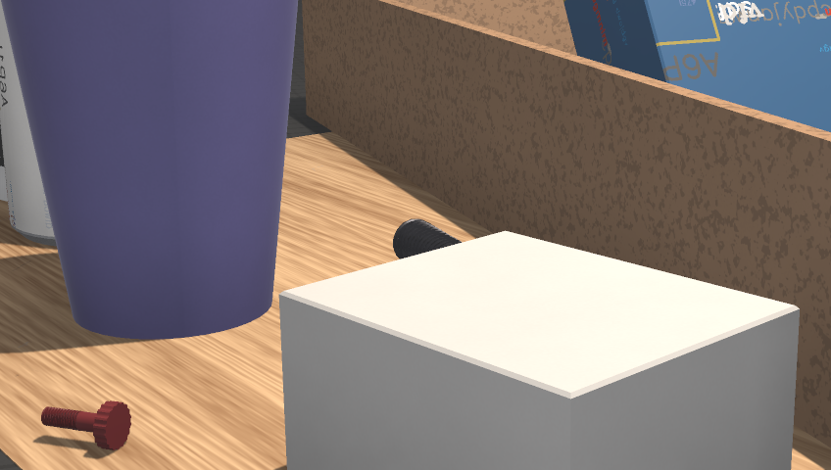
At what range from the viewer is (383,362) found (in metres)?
0.306

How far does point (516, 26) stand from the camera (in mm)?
810

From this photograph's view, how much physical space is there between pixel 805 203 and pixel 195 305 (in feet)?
0.606

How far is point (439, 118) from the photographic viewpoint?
590 mm

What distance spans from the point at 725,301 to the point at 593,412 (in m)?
0.060

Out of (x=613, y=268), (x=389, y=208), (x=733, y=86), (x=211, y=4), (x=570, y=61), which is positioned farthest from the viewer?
(x=389, y=208)

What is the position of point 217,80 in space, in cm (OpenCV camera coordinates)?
(-5.7, -4.4, 41.4)

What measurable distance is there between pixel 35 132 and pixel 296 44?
636 millimetres

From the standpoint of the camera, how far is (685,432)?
0.293 meters

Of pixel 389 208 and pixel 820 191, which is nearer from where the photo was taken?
pixel 820 191

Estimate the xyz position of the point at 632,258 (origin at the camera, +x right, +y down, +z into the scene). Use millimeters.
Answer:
(66, 7, 441)

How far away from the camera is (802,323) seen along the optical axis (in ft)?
1.176

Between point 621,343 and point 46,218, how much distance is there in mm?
302

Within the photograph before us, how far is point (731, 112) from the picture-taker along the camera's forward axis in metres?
0.379

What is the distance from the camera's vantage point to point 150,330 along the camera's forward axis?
0.437 meters

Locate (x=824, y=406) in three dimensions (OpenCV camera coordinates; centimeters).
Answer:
(10.0, 4.2, 35.3)

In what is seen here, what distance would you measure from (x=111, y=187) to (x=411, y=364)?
15.5cm

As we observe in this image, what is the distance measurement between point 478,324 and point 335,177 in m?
0.343

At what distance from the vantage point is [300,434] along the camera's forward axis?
1.100 feet

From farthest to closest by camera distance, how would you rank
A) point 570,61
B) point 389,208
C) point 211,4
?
point 389,208
point 570,61
point 211,4

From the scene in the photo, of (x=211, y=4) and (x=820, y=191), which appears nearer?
(x=820, y=191)

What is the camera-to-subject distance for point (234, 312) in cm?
44.6
